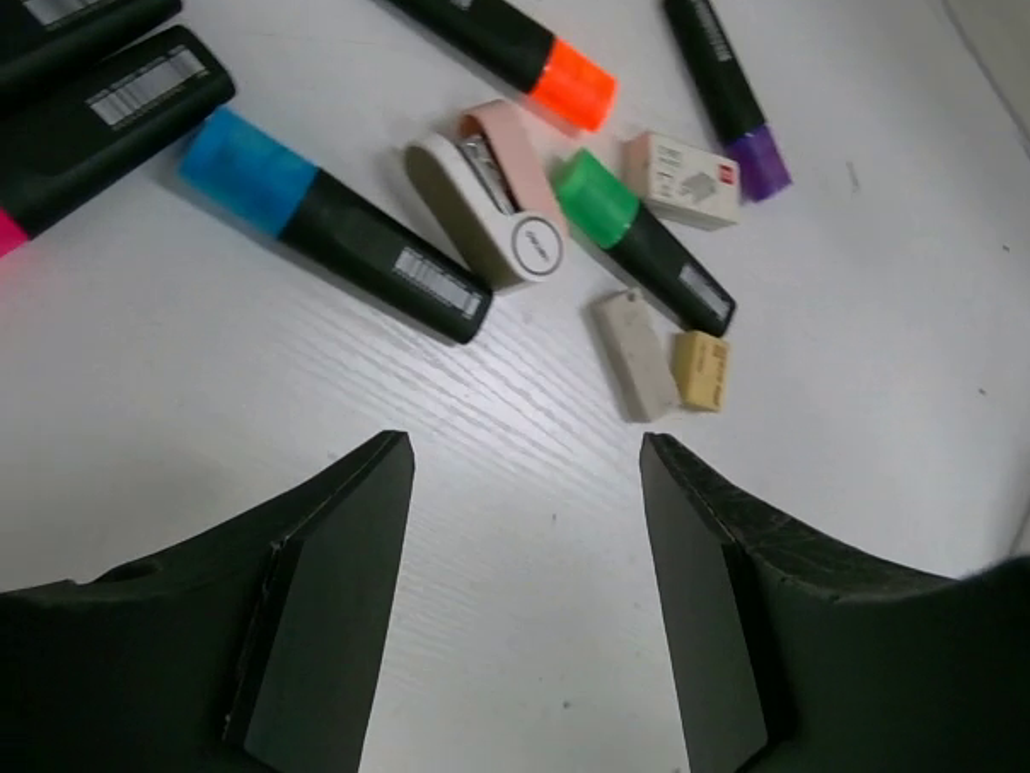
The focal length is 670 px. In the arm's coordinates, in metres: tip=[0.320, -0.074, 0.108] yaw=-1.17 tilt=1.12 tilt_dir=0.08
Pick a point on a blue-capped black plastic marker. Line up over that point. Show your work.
Blue-capped black plastic marker: at (236, 166)
Where the gripper would land: (382, 452)
Gap right in the image ≈ -0.053 m
Gap up in the image ≈ 0.082 m
Image right, in the arm's axes = (cos(yaw), sin(yaw)) = (cos(-1.17), sin(-1.17)) = (0.390, -0.921)
Image up, in the arm's axes = (-sin(yaw), cos(yaw)) = (0.921, 0.390)
Move = gap right × image right + gap up × image up = -0.053 × (0.390, -0.921) + 0.082 × (0.921, 0.390) = (0.055, 0.081) m
Goal = tip + move = (0.320, -0.074) + (0.055, 0.081) = (0.375, 0.007) m
Distance to move = √(0.055² + 0.081²) = 0.098 m
Already lined up (within 0.02 m)? 0.098 ≥ 0.02, so no
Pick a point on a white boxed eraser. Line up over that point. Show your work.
White boxed eraser: at (688, 185)
Where the gripper would land: (382, 452)
Gap right in the image ≈ 0.125 m
Gap up in the image ≈ 0.115 m
Image right, in the arm's axes = (cos(yaw), sin(yaw)) = (cos(-1.17), sin(-1.17)) = (0.390, -0.921)
Image up, in the arm's axes = (-sin(yaw), cos(yaw)) = (0.921, 0.390)
Move = gap right × image right + gap up × image up = 0.125 × (0.390, -0.921) + 0.115 × (0.921, 0.390) = (0.155, -0.070) m
Goal = tip + move = (0.320, -0.074) + (0.155, -0.070) = (0.475, -0.144) m
Distance to move = √(0.155² + (-0.070)²) = 0.170 m
Already lined up (within 0.02 m)? 0.170 ≥ 0.02, so no
